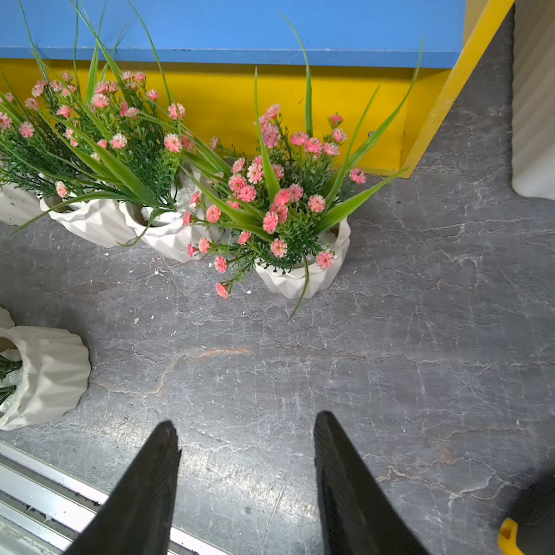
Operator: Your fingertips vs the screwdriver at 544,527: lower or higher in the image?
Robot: Higher.
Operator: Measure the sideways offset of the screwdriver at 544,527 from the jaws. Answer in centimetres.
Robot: Right 21.5 cm.
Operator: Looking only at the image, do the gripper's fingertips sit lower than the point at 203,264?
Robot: Yes.
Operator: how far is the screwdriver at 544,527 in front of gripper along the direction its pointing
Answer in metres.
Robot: 0.060 m.
